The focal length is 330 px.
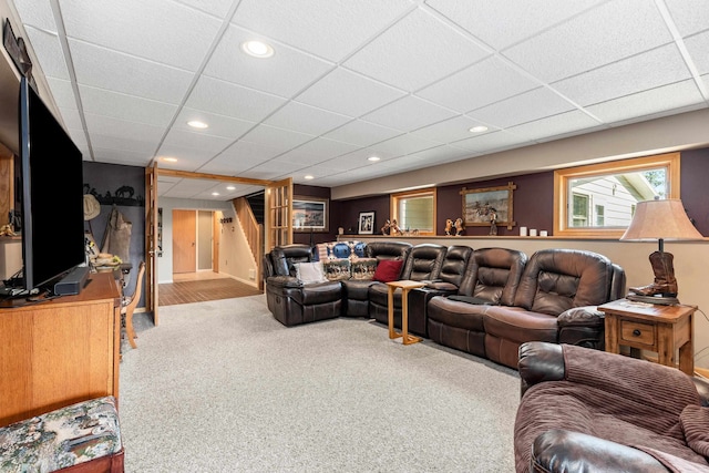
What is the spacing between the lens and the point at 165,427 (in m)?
2.13

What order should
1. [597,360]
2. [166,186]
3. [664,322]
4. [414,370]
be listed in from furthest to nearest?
[166,186], [414,370], [664,322], [597,360]

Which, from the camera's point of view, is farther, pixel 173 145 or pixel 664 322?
pixel 173 145

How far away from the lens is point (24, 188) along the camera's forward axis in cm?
122

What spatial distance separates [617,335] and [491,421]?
114 cm

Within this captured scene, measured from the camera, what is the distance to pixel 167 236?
329 inches

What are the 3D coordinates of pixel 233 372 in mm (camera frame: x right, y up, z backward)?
(-1085, -1219, -2955)

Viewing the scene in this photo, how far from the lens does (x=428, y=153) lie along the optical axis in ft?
14.4

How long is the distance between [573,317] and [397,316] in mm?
2070

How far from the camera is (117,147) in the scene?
13.3 feet

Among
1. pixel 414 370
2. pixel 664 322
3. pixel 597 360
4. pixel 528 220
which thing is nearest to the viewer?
pixel 597 360

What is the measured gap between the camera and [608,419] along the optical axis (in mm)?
1402

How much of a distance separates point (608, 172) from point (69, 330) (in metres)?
4.70

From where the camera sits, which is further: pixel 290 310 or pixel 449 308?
pixel 290 310

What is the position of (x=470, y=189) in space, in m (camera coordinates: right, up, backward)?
(1.74, 0.70, -4.96)

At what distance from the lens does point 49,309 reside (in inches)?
54.0

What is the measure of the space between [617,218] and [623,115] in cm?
127

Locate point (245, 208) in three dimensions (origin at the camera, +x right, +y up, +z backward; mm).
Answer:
(-2748, 697, -8320)

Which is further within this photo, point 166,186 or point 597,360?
point 166,186

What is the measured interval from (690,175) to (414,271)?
308 cm

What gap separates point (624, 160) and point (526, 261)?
1.42m

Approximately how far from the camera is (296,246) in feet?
17.5

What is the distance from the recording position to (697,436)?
3.94 ft
